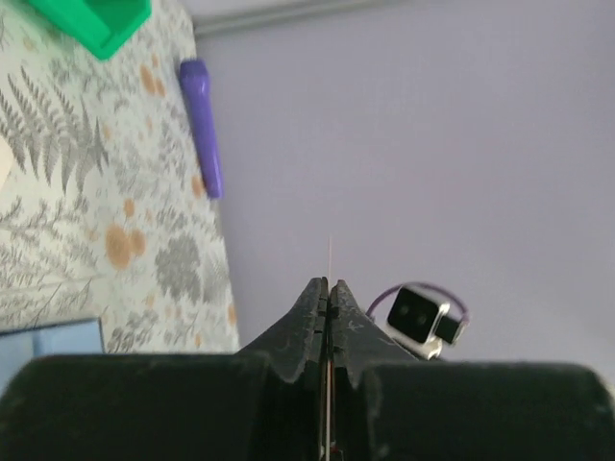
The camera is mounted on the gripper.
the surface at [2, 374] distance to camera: 25.5 centimeters
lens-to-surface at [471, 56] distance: 79.4 centimeters
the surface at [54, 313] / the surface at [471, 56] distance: 80.8 centimeters
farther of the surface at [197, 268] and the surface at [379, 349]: The surface at [197, 268]
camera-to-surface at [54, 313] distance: 31.9 centimeters
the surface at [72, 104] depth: 39.1 centimeters
